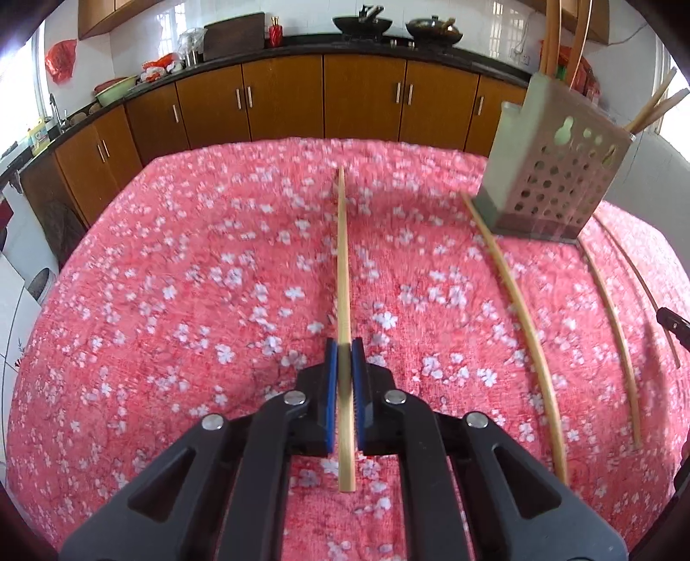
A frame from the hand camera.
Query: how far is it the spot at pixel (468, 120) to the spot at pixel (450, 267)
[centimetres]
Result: 136.0 cm
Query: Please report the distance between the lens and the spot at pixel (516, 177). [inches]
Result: 6.3 in
